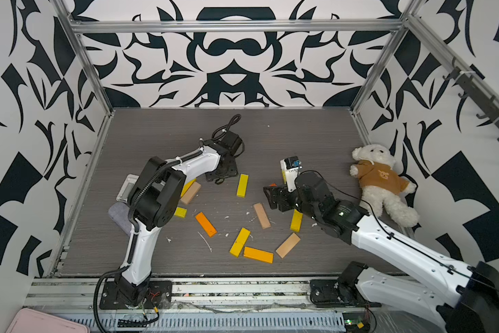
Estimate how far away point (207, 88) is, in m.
1.179
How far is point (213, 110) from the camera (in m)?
1.251
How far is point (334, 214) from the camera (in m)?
0.579
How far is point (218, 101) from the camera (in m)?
1.251
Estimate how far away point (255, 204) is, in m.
0.925
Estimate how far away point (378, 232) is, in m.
0.522
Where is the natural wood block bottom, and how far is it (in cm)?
(284, 249), 82.9 cm
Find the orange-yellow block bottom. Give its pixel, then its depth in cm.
(263, 255), 81.9 cm
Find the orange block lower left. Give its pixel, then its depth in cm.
(201, 218), 89.6 cm
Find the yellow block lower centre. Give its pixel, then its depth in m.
(244, 234), 0.863 m
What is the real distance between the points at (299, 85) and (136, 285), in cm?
98.8
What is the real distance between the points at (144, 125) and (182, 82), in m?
0.266
